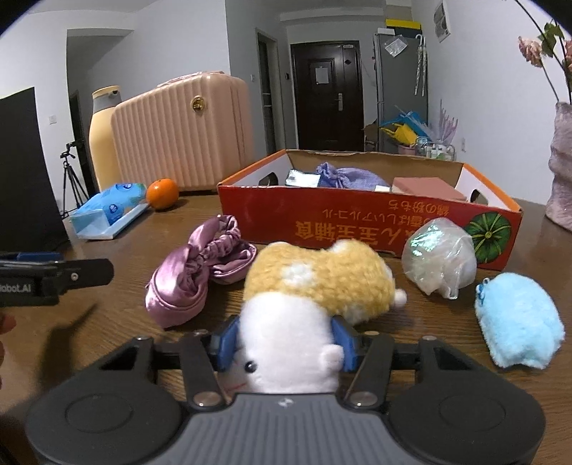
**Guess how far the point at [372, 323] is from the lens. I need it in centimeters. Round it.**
The depth is 18 centimeters.

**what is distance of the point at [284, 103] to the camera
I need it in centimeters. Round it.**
Roughly 363 centimeters from the viewpoint.

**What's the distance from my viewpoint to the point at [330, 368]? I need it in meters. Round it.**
0.10 meters or so.

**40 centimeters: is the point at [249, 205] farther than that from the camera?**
no

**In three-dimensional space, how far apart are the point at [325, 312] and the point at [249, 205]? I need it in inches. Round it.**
approx 7 inches

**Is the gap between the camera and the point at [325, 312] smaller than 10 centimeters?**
no

